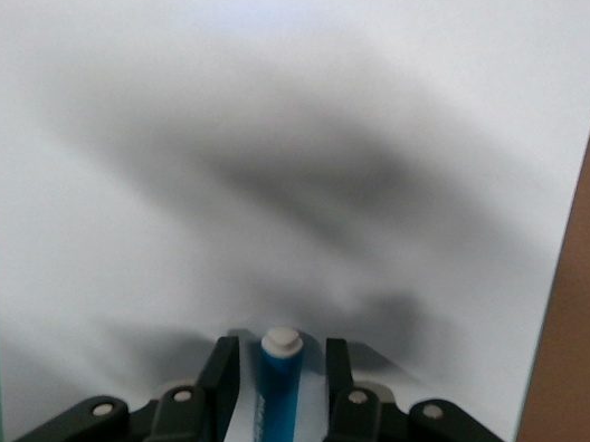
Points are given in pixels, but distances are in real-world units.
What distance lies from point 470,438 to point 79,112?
15.5 cm

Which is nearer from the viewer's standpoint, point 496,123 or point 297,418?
point 496,123

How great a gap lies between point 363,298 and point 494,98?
8.3 cm

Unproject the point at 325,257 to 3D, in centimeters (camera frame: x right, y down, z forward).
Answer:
(1.1, 1.3, 15.8)

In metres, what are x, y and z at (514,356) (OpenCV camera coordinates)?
(0.084, 0.052, 0.162)

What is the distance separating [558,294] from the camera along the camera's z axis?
0.15 m

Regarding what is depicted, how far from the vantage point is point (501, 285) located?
155mm

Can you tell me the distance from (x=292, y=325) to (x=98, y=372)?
0.08m

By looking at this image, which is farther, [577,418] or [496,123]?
[577,418]

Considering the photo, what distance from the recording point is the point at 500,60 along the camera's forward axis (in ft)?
0.44

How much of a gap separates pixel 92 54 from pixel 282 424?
0.15 metres

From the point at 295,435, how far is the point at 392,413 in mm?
74

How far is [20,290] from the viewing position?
0.17 meters

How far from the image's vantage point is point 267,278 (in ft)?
0.53

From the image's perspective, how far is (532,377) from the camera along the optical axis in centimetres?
16.4

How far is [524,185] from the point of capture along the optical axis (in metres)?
0.14

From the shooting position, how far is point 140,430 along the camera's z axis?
11.4cm

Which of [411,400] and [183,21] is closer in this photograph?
[183,21]

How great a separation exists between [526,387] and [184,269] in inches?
5.48

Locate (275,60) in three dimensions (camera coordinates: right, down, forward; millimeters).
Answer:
(-6, -53, 142)

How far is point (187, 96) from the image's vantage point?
0.15 m
